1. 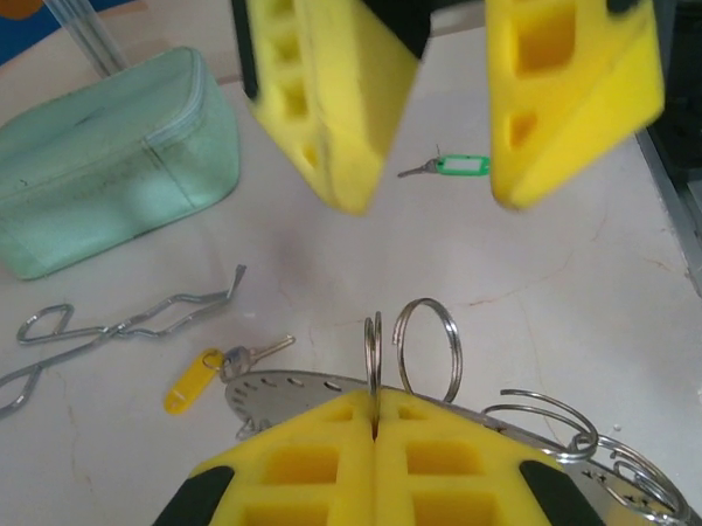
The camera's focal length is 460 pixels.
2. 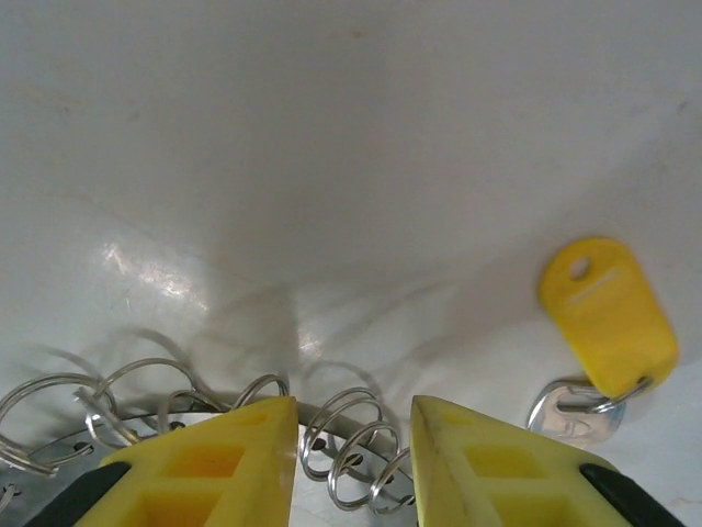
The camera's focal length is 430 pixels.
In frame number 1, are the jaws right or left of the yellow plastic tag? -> Right.
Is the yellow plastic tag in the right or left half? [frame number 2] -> Right.
